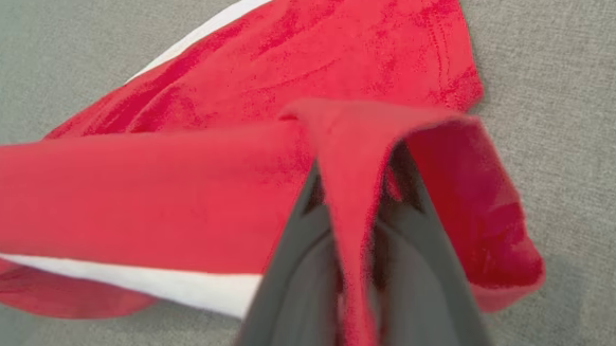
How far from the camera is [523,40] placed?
22.4cm

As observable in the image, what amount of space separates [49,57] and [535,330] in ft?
1.427

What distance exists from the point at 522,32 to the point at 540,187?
0.239 ft

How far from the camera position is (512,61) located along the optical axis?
0.224 m

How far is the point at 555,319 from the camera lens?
0.193 m

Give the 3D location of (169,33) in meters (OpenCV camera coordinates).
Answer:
(-0.099, -0.100, 0.369)

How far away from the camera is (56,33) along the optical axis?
46.5cm

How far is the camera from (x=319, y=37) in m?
0.274

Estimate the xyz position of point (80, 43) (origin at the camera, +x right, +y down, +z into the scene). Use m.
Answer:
(-0.190, -0.108, 0.436)

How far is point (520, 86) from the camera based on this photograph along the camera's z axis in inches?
8.63

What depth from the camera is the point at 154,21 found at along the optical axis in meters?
0.385

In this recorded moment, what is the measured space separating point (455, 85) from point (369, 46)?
0.051 metres

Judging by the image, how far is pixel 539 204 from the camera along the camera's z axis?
0.203m

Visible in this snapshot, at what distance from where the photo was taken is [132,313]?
320 millimetres

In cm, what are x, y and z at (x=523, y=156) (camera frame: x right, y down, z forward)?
(8.9, -0.7, 21.1)

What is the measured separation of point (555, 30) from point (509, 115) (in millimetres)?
45
